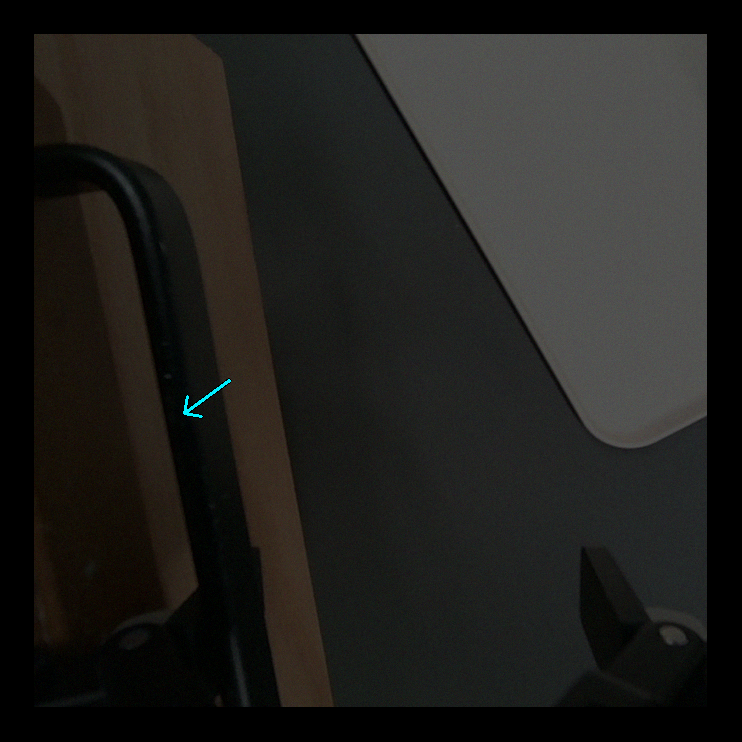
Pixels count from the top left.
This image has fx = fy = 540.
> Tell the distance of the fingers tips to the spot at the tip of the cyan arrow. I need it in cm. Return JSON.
{"result_cm": 7.8}
